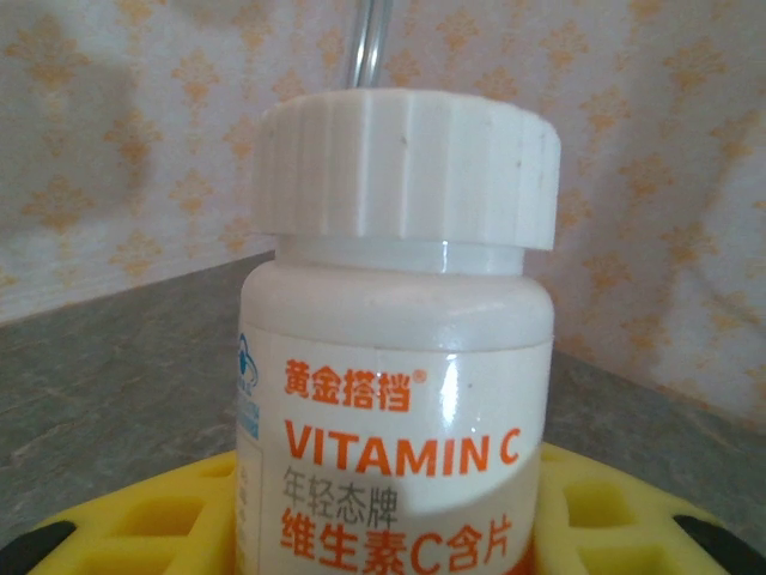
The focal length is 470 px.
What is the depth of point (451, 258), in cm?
4.9
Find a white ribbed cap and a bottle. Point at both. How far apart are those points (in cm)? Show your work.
White ribbed cap: at (402, 164), depth ≈ 4.6 cm
Bottle: at (397, 330), depth ≈ 4.6 cm
Gap across the image ≈ 1.6 cm
Depth gap = 4.6 - 4.6 = 0.0 cm
Straight-line distance = √(gap across the image² + depth gap²) = √(1.6² + 0.0²) = 1.6 cm
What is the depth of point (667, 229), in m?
0.56
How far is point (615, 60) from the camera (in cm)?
53.5
